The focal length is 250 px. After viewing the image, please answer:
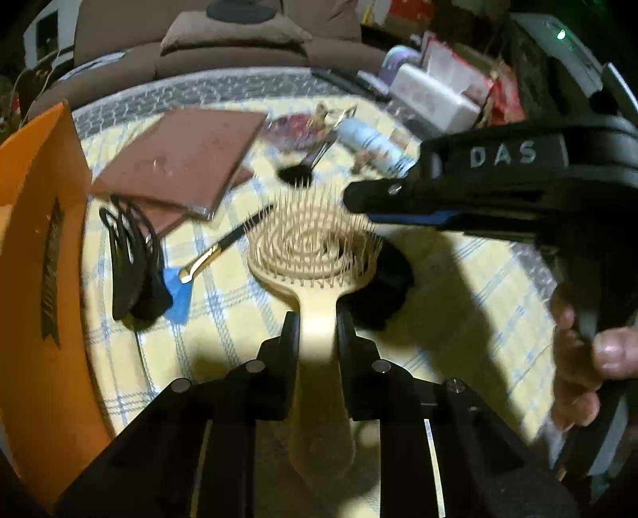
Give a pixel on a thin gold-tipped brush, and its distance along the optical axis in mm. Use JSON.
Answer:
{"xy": [223, 247], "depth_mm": 163}

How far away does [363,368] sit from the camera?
0.080m

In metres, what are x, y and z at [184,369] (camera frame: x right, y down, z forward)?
(-0.075, 0.064, 0.115)

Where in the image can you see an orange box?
(36, 255)

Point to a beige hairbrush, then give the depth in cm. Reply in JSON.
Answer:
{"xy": [314, 247], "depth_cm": 16.0}

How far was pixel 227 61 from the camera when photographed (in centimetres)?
63.6

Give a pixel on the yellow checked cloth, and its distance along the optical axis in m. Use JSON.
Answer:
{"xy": [458, 287], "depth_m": 0.194}

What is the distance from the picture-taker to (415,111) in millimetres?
386

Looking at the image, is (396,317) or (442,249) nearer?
(396,317)

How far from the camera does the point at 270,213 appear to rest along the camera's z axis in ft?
0.575

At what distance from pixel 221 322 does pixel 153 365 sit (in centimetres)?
5.2

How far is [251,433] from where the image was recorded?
0.052 metres

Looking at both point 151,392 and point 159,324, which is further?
point 159,324

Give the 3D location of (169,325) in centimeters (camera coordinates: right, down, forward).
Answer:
(-9.0, 4.2, 12.6)

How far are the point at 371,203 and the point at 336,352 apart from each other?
74 millimetres

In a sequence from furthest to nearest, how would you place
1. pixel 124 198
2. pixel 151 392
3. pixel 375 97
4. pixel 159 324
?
pixel 375 97
pixel 124 198
pixel 159 324
pixel 151 392

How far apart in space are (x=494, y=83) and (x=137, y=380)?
0.614 m

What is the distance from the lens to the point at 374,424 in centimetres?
12.1

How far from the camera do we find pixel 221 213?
0.180 m

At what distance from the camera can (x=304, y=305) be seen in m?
0.131

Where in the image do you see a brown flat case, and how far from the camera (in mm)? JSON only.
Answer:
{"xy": [179, 159], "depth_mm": 183}

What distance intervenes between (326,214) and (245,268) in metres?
0.070
